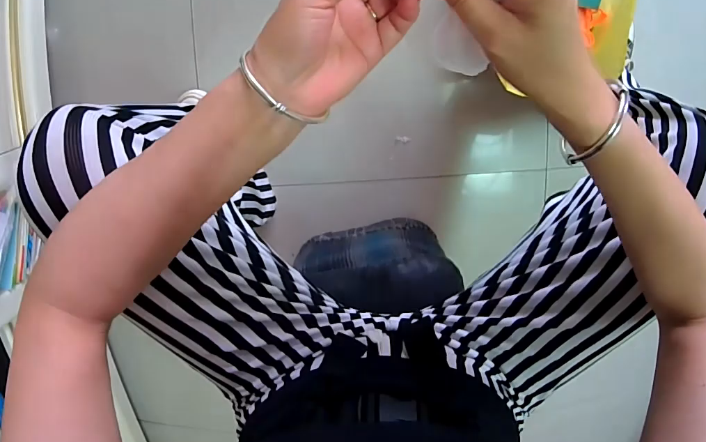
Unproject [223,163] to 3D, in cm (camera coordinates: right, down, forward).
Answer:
(-7.7, -3.3, 24.4)

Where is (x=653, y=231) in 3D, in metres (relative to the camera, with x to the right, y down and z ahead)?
(0.194, 0.013, 0.226)

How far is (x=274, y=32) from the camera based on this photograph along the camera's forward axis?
0.222m

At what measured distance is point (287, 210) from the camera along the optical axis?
0.708 m

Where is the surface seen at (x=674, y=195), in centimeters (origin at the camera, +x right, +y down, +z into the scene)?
(20.4, -0.9, 21.4)

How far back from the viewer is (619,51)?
0.375 meters

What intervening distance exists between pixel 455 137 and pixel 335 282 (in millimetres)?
338

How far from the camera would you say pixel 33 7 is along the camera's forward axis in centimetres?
49.7

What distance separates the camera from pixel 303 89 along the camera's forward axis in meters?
0.243

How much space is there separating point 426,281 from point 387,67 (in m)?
0.330

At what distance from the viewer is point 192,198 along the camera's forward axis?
244mm

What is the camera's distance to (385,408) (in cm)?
33.8

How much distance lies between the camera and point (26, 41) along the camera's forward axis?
20.08 inches

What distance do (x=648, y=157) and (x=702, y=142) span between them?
138 millimetres

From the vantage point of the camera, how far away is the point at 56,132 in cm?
25.2
